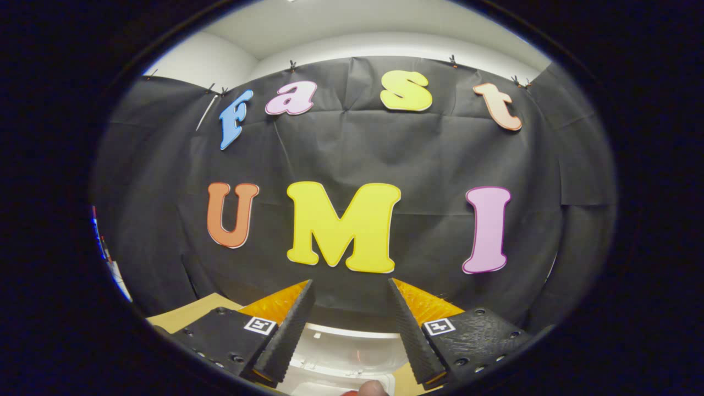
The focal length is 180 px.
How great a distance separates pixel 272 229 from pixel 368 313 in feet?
1.50

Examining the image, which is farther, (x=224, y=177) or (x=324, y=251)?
(x=224, y=177)

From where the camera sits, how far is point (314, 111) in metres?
0.55

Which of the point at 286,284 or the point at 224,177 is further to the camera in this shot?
the point at 224,177

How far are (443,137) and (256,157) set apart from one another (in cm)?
67.3

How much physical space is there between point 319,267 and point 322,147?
434mm

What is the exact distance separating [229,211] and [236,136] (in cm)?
38.0

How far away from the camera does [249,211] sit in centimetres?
56.1

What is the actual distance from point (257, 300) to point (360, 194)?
0.65m

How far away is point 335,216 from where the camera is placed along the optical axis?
50.5 cm

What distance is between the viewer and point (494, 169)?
16.63 inches

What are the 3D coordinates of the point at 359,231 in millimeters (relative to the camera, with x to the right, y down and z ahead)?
(11, 89, 494)

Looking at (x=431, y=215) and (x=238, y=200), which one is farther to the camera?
(x=238, y=200)

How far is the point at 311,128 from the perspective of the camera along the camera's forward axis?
0.54m

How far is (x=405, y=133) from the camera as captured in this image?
19.70 inches

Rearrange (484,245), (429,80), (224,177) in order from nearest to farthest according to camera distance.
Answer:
(484,245), (429,80), (224,177)

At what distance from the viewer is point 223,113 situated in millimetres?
611

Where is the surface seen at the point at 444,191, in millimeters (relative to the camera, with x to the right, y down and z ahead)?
(262, -42, 466)

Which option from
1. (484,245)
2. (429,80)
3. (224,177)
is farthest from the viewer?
(224,177)

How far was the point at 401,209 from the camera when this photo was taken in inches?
18.90

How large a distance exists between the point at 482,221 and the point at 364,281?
0.41m

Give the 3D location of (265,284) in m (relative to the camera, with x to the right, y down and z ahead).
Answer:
(-0.338, 0.342, 0.533)

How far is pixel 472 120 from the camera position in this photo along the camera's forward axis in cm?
45.0
